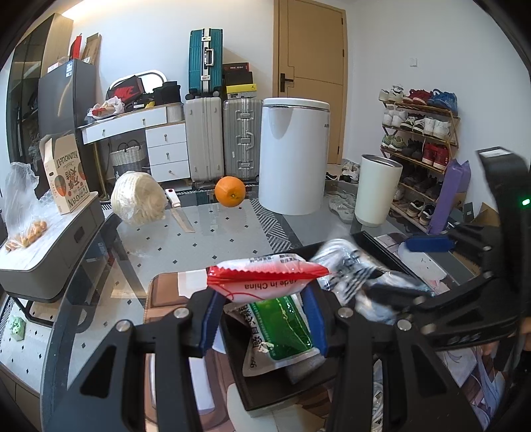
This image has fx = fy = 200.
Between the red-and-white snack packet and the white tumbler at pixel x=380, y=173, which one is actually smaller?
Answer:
The red-and-white snack packet
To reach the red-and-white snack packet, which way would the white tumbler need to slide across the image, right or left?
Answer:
Left
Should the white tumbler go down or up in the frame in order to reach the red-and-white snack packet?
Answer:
Down
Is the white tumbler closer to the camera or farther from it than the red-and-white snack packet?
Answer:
Farther
